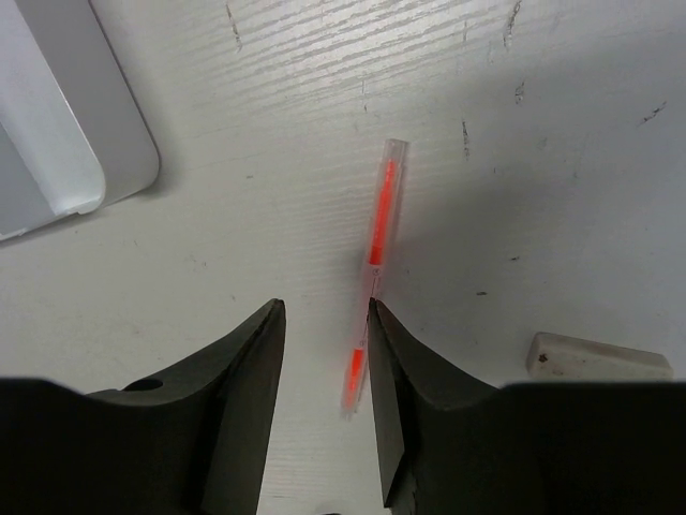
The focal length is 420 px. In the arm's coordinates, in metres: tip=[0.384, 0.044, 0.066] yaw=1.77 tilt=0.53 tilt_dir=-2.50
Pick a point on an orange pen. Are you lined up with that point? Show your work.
Orange pen: at (375, 236)
Going straight down, the gripper lands at: (358, 254)
Error right in the picture ≈ 0.008 m
Error up in the picture ≈ 0.010 m
Picture right, in the arm's axes = (cos(yaw), sin(yaw)) = (cos(1.77), sin(1.77)) = (-0.198, 0.980)
Picture up, in the arm's axes = (-sin(yaw), cos(yaw)) = (-0.980, -0.198)
Move = error right · picture right + error up · picture up = 0.008 · (-0.198, 0.980) + 0.010 · (-0.980, -0.198) = (-0.011, 0.006) m
Target = tip + move = (0.384, 0.044) + (-0.011, 0.006) = (0.373, 0.050) m
Length of the move = √((-0.011)² + 0.006²) = 0.013 m
Lined up (within 0.02 m)? 0.013 < 0.02, so yes
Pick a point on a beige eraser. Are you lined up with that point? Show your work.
Beige eraser: at (600, 359)
Going straight down, the gripper lands at: (358, 254)
Error right in the picture ≈ 0.110 m
Error up in the picture ≈ -0.033 m
Picture right, in the arm's axes = (cos(yaw), sin(yaw)) = (cos(1.77), sin(1.77)) = (-0.198, 0.980)
Picture up, in the arm's axes = (-sin(yaw), cos(yaw)) = (-0.980, -0.198)
Move = error right · picture right + error up · picture up = 0.110 · (-0.198, 0.980) + (-0.033) · (-0.980, -0.198) = (0.011, 0.114) m
Target = tip + move = (0.384, 0.044) + (0.011, 0.114) = (0.395, 0.158) m
Length of the move = √(0.011² + 0.114²) = 0.115 m
Lined up (within 0.02 m)? 0.115 ≥ 0.02, so no
